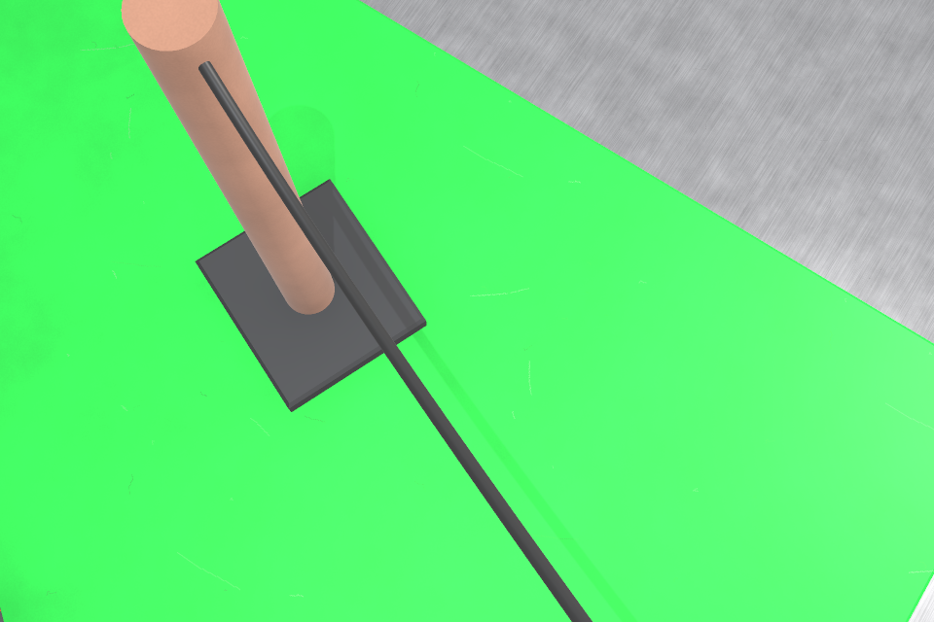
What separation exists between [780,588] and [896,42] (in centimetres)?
118.2

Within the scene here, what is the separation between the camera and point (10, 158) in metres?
0.666

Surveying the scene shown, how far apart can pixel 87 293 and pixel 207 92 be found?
32.2 cm

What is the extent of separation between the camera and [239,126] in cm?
34.6

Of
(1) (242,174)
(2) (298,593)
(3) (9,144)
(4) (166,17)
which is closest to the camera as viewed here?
(4) (166,17)

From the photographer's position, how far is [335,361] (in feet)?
2.037

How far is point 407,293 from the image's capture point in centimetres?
63.2

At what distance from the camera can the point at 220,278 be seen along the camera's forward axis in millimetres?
633

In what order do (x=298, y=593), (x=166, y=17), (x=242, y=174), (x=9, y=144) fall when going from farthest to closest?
(x=9, y=144) → (x=298, y=593) → (x=242, y=174) → (x=166, y=17)

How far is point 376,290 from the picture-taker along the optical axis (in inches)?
24.85

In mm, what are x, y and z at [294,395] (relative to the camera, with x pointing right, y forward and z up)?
(-93, 616, -46)

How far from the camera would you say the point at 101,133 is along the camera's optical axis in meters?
0.670

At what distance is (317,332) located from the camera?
625mm

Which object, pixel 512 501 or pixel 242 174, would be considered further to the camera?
pixel 512 501

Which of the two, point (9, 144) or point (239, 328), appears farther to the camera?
point (9, 144)

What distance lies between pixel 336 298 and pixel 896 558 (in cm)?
33.3

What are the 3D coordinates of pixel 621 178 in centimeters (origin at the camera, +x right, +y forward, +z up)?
(9.0, 66.4, 7.7)

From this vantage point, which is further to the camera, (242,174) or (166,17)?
(242,174)

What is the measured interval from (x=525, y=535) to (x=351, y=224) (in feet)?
1.209

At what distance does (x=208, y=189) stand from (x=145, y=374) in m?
0.114

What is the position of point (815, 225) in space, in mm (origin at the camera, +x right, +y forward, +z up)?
(462, 1510, 113)

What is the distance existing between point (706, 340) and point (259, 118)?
1.073 feet

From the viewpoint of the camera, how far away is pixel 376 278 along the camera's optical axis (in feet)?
2.076
